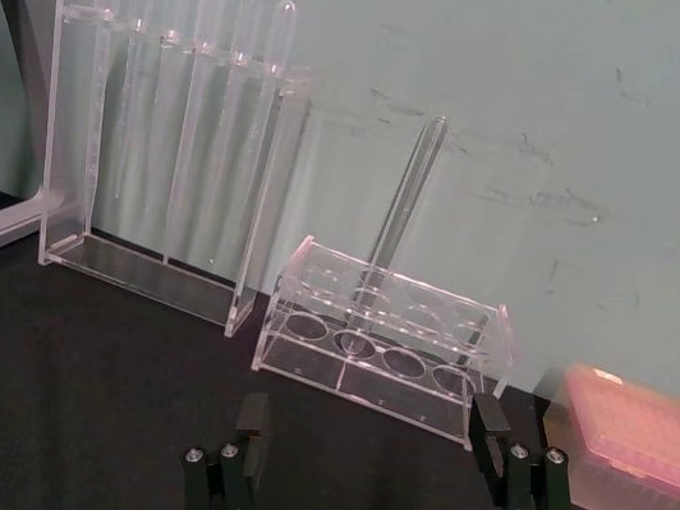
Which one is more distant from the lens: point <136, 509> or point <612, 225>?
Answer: point <612, 225>
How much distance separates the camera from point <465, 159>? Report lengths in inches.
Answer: 13.8
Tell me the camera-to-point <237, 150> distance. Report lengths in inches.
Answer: 15.1
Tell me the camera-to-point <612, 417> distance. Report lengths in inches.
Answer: 12.5
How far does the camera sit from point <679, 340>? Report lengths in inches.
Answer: 14.4
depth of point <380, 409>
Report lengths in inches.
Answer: 13.2
